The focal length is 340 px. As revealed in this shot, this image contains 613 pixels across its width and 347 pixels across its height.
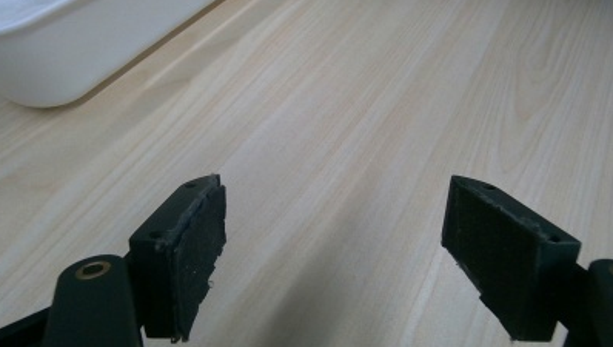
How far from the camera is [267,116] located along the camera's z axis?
0.581ft

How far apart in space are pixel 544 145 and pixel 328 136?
5.00 inches

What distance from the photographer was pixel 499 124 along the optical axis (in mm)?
196

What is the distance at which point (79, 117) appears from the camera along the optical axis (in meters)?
0.162

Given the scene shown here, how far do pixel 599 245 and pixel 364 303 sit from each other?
0.126 meters

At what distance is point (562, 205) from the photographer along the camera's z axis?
6.87 inches

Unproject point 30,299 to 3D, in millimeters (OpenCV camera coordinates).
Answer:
(-104, 48, 124)

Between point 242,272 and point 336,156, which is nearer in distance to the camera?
point 242,272

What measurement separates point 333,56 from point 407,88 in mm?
49

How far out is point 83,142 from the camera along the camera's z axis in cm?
15.7

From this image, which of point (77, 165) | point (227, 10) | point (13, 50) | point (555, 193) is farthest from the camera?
point (227, 10)

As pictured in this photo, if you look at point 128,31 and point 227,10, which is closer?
point 128,31

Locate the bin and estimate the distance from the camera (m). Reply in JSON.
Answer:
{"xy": [71, 43], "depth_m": 0.139}

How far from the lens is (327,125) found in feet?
0.588

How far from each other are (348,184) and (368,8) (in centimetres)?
13.8

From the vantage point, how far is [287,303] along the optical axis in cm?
13.5

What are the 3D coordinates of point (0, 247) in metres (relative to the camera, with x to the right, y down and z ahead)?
(-0.121, 0.029, 0.131)

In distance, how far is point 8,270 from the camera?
12.8 centimetres
